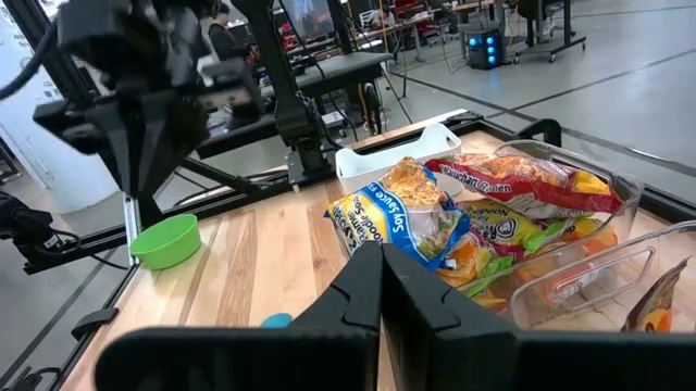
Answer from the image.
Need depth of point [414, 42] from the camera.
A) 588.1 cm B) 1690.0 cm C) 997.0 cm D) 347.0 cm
A) 588.1 cm
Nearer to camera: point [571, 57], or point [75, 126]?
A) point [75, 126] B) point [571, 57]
A) point [75, 126]
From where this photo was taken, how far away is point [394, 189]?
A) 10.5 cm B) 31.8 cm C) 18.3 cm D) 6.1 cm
B) 31.8 cm
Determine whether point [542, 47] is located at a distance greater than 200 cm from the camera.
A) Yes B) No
A) Yes
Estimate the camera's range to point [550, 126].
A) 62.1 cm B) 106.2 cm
A) 62.1 cm
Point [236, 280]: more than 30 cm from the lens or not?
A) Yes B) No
A) Yes
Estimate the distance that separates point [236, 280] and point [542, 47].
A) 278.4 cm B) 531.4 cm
B) 531.4 cm
